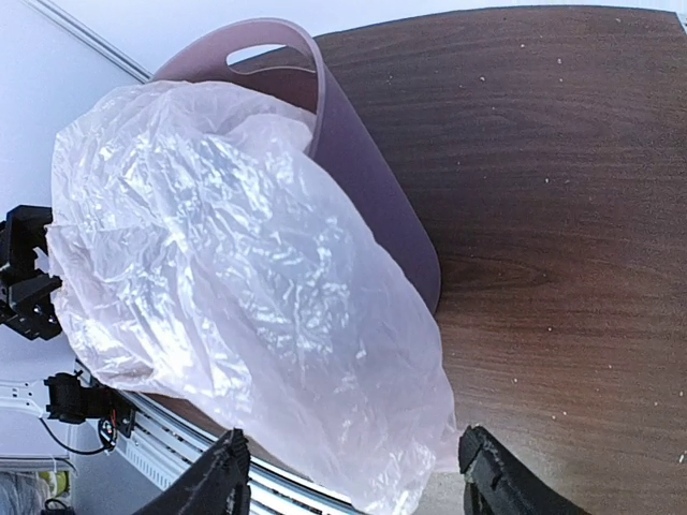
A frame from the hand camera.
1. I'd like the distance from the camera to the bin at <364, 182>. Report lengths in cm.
18.4 centimeters.
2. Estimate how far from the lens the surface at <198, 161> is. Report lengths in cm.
12.7 centimeters.
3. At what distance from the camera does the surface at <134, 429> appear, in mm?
531 millimeters.
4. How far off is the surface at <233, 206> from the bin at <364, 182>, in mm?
81 millimeters.
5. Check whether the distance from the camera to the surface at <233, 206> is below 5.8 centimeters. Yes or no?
No.
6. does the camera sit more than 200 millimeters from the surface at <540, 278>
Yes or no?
Yes.
